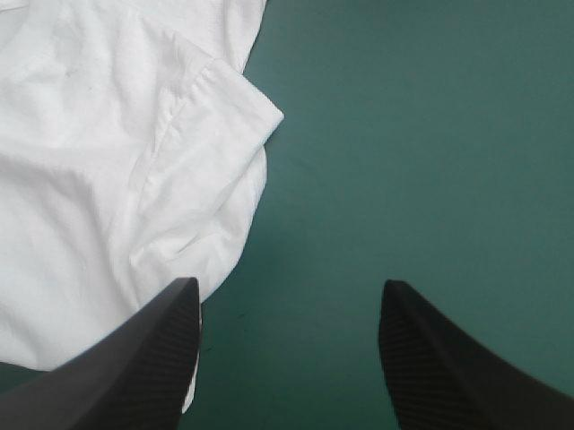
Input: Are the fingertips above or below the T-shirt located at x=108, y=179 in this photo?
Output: The fingertips appear below the T-shirt located at x=108, y=179 in the photo.
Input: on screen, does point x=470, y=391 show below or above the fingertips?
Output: In the picture, point x=470, y=391 is below the fingertips.
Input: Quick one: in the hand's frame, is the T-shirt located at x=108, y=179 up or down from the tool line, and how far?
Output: The gripper's vertical error to the T-shirt located at x=108, y=179, expressed in its own frame, is 2.2 cm down.
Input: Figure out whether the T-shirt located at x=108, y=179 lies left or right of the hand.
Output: Relative to the end effector, the T-shirt located at x=108, y=179 falls on the left.
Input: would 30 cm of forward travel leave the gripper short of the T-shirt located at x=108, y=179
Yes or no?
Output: No.
